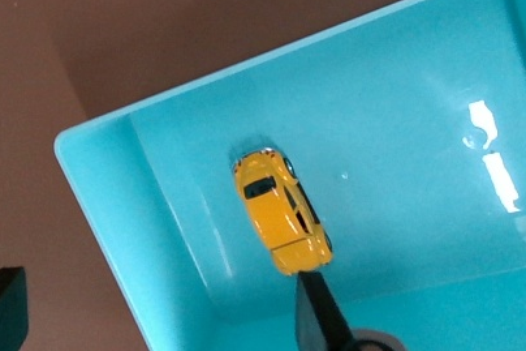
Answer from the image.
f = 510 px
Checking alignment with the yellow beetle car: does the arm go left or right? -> Right, that's it.
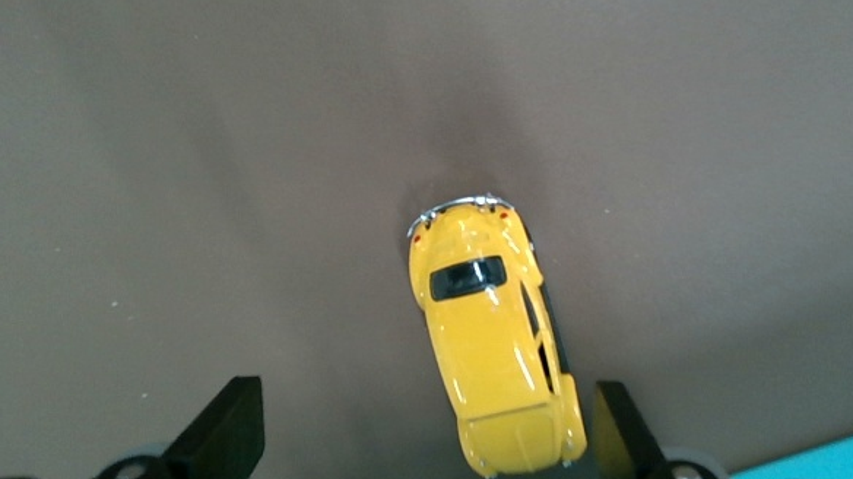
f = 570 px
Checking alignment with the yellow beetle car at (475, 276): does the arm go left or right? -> Right, that's it.
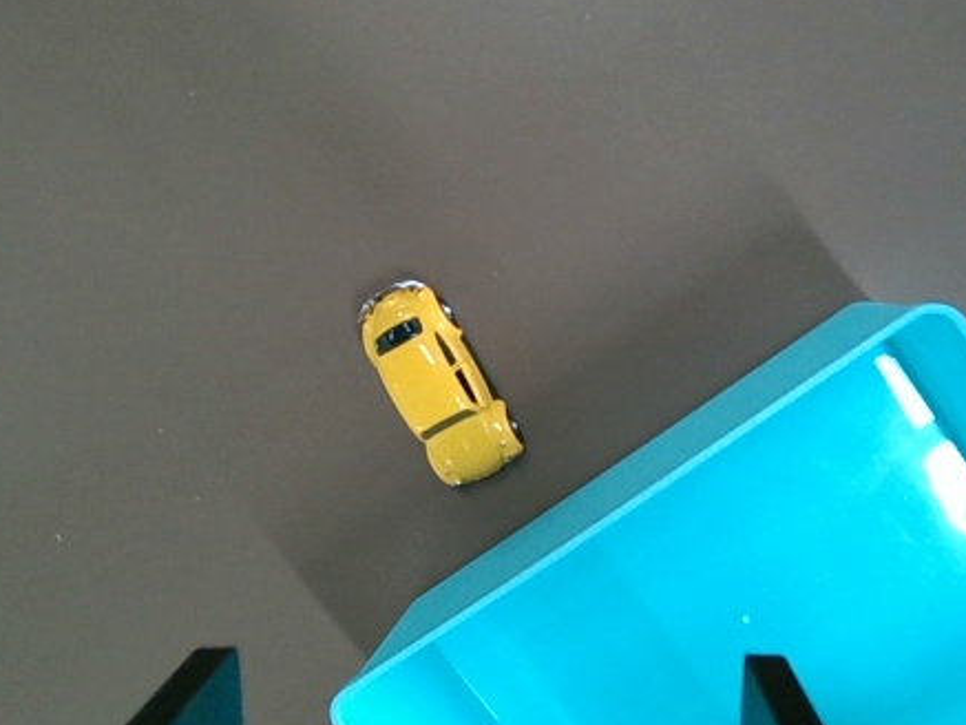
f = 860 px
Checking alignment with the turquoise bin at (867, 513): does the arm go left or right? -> Right, that's it.
